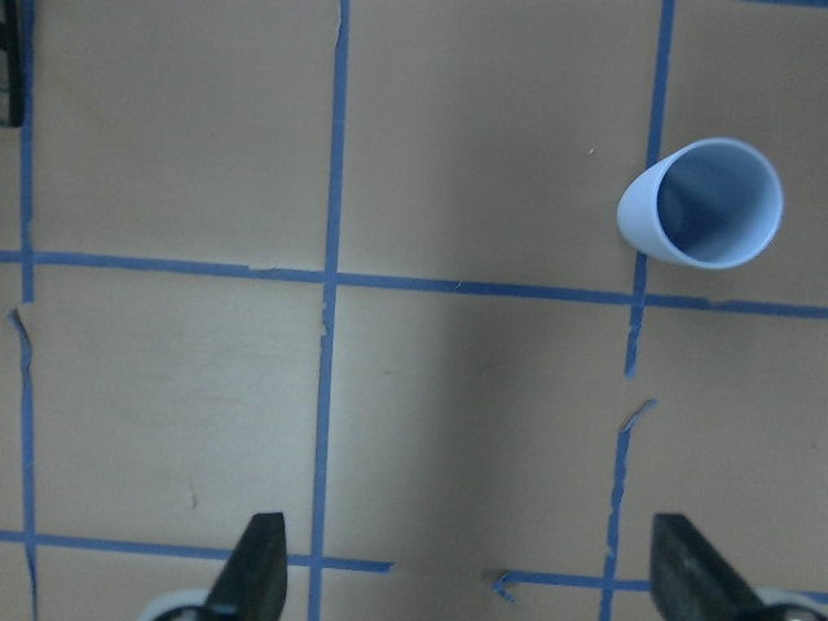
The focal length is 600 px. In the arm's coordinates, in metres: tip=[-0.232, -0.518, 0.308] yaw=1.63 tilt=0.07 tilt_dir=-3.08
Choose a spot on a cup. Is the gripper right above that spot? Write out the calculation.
Cup: at (703, 210)
Spot straight below the gripper: (436, 367)
Offset right in the image ≈ 0.195 m
Offset up in the image ≈ 0.117 m
Image right, in the arm's axes = (cos(yaw), sin(yaw)) = (cos(1.63), sin(1.63)) = (-0.059, 0.998)
Image up, in the arm's axes = (-sin(yaw), cos(yaw)) = (-0.998, -0.059)
Move = offset right × image right + offset up × image up = 0.195 × (-0.059, 0.998) + 0.117 × (-0.998, -0.059) = (-0.128, 0.188) m
Goal = tip + move = (-0.232, -0.518) + (-0.128, 0.188) = (-0.360, -0.330) m
Length of the move = √((-0.128)² + 0.188²) = 0.227 m
Lined up (within 0.02 m)? 0.227 ≥ 0.02, so no
